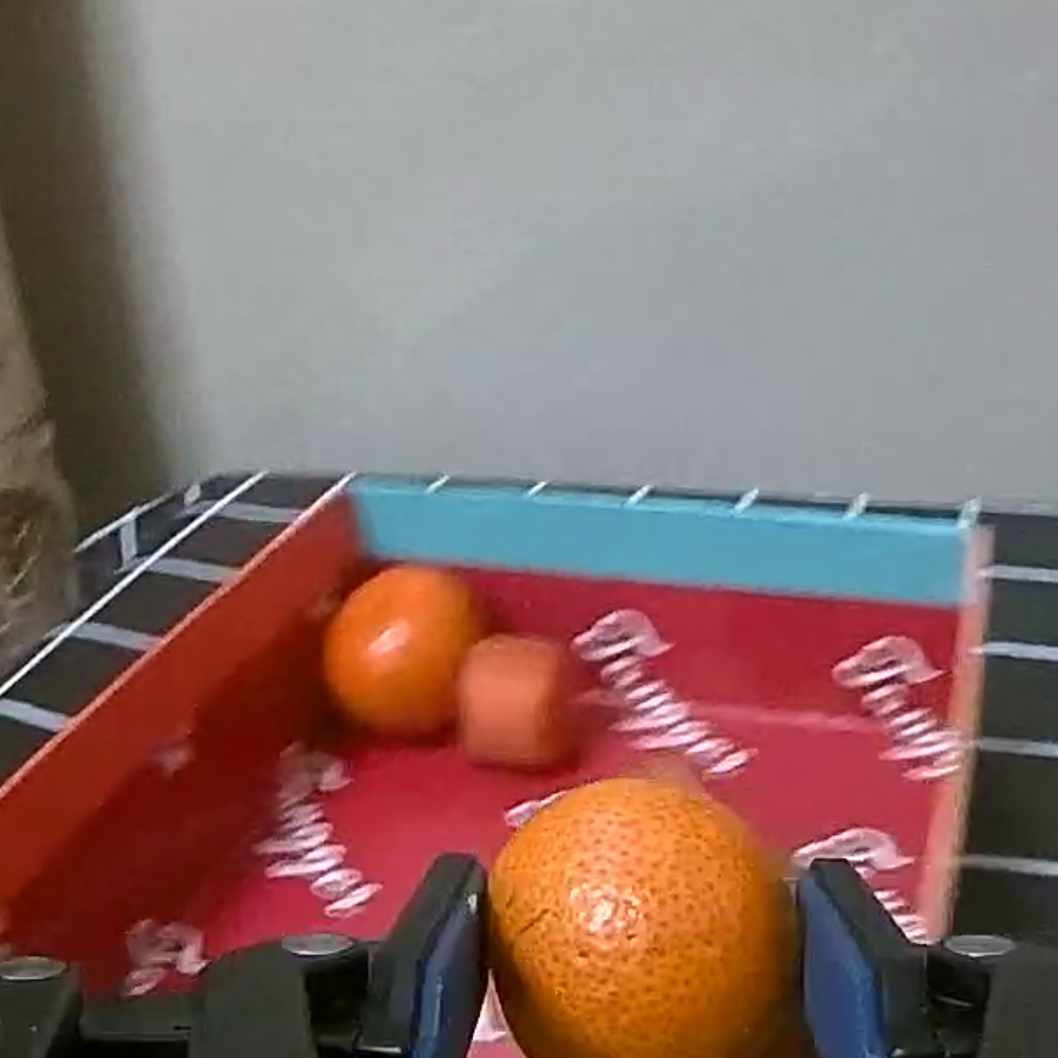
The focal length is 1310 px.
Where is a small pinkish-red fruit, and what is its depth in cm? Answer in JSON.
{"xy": [515, 701], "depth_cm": 30.5}
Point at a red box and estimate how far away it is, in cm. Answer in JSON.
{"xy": [69, 768], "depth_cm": 24.2}
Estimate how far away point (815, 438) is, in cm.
49.6
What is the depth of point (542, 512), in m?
0.333
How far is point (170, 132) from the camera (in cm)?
51.4
